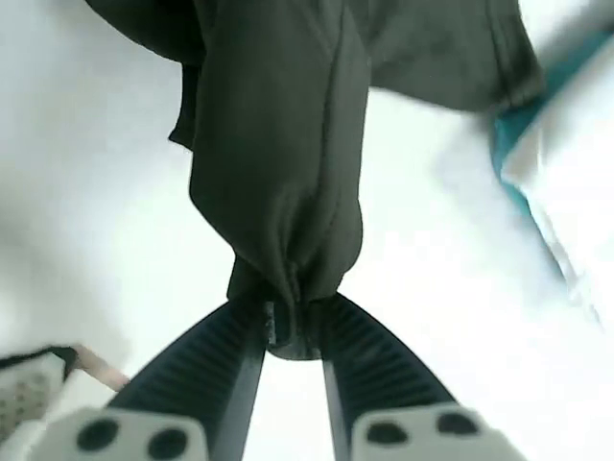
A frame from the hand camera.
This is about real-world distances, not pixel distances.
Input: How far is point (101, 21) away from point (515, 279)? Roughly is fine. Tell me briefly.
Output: The distance of point (101, 21) from point (515, 279) is about 28 cm.
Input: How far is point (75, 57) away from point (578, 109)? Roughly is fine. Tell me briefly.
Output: The distance of point (75, 57) from point (578, 109) is about 25 cm.
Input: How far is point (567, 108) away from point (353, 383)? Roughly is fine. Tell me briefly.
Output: The distance of point (567, 108) from point (353, 383) is about 19 cm.
